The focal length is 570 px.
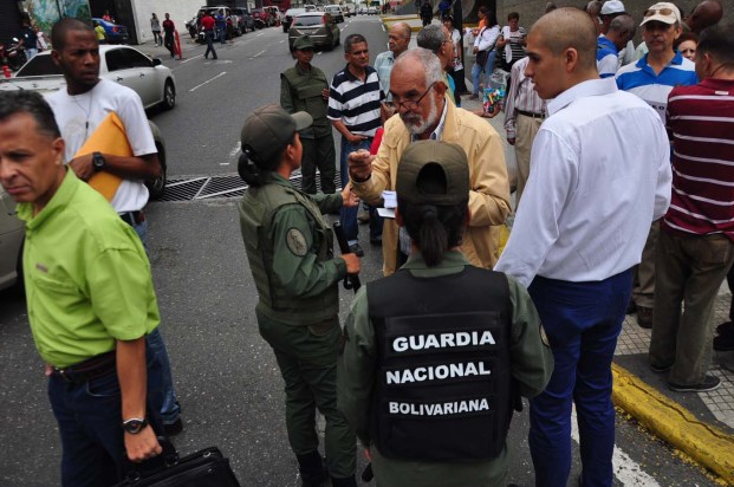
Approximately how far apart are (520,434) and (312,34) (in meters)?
23.3

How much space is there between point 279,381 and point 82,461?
1692 mm

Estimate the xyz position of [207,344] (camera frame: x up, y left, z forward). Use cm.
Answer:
(-75, 118, 426)

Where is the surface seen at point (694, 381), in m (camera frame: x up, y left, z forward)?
(-0.81, -1.92, 3.36)

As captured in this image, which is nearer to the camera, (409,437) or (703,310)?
(409,437)

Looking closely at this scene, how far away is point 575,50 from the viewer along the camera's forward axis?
6.90 feet

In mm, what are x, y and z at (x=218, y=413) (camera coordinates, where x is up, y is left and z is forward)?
(-1042, 914, 3519)

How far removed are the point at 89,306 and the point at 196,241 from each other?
427cm

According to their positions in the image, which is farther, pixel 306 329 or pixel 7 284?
pixel 7 284

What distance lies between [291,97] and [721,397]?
462 cm

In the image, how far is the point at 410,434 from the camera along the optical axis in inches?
66.7

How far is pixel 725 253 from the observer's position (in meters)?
3.05

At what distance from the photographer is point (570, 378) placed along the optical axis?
2351 millimetres

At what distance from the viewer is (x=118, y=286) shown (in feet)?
6.15

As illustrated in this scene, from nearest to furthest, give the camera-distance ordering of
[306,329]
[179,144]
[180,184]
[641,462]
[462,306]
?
1. [462,306]
2. [306,329]
3. [641,462]
4. [180,184]
5. [179,144]

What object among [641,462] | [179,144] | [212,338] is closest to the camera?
[641,462]

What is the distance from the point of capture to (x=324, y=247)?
2491 millimetres

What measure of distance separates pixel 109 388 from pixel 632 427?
2.77 m

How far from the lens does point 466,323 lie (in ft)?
5.24

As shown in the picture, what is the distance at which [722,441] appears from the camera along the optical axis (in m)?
2.96

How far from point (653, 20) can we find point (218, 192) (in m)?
5.52

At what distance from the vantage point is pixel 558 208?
2.12 m

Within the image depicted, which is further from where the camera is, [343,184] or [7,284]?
[343,184]
